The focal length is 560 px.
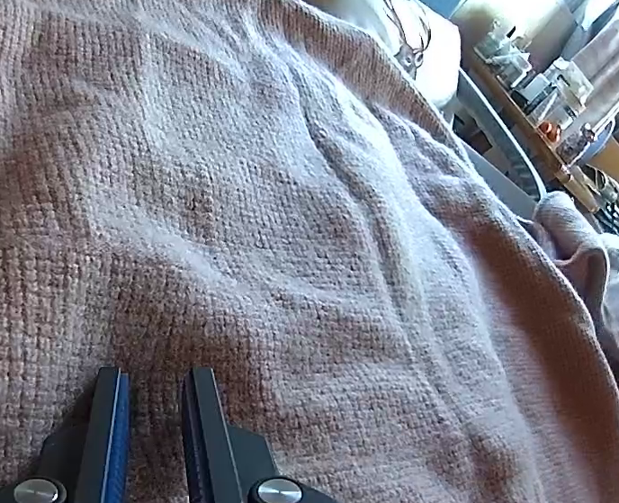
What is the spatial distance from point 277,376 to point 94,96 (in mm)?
103

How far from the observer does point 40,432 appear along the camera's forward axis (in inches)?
3.72

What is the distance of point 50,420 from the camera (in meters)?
0.098

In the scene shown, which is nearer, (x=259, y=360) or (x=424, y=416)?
(x=259, y=360)

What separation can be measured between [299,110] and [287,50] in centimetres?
5.9

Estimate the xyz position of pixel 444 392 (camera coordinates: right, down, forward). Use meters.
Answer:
(0.052, 0.050, 0.195)

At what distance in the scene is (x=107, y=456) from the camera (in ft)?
0.268

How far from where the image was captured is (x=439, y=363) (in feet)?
0.674

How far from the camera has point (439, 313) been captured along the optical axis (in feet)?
0.760

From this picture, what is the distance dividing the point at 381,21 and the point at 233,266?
0.839 metres

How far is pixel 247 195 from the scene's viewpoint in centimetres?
18.8

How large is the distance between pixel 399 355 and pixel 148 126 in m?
0.115

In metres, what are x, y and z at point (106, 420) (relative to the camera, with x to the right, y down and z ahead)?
(-0.035, 0.031, 0.092)

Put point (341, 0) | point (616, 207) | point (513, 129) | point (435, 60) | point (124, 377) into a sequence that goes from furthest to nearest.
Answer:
point (616, 207) → point (513, 129) → point (435, 60) → point (341, 0) → point (124, 377)

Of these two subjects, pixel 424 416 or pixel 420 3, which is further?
pixel 420 3

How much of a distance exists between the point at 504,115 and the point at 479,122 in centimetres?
44.4

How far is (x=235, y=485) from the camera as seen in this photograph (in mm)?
82

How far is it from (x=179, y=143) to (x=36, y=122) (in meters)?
0.049

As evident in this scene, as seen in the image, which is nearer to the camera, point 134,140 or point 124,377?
point 124,377

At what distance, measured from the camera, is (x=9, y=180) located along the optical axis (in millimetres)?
121

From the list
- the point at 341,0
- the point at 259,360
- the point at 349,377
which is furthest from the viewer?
the point at 341,0

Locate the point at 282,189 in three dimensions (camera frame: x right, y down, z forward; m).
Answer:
(-0.010, -0.023, 0.204)

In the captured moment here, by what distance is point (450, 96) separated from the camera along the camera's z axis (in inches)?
42.91
